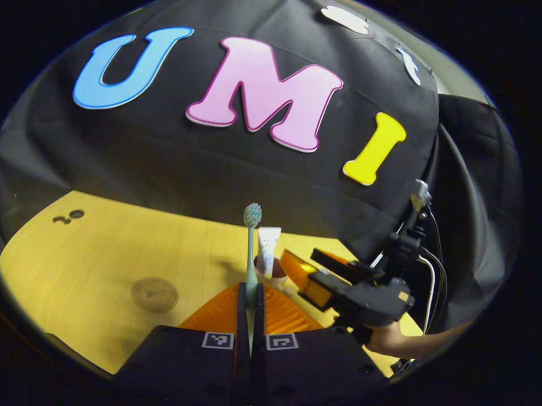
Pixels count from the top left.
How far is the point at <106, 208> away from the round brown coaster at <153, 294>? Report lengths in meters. roughly 0.370 m
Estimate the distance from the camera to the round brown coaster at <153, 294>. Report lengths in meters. roughly 0.239 m
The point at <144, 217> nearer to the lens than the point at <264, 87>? no
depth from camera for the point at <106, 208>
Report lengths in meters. roughly 0.386 m
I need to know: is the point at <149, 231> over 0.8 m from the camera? no
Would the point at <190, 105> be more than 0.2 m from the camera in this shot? yes
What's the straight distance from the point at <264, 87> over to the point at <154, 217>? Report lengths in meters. roughly 0.521 m
